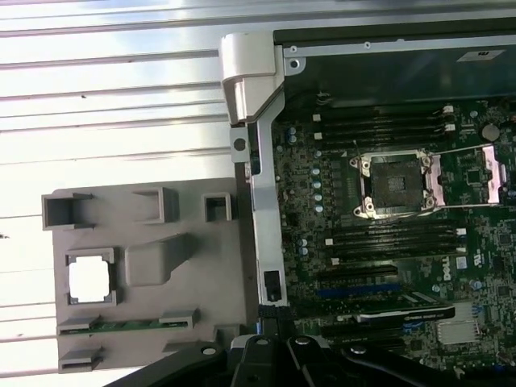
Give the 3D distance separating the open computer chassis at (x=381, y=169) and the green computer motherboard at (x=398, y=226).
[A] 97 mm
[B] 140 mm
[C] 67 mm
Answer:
C
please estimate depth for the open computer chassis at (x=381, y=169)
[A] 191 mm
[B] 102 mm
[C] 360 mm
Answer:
C
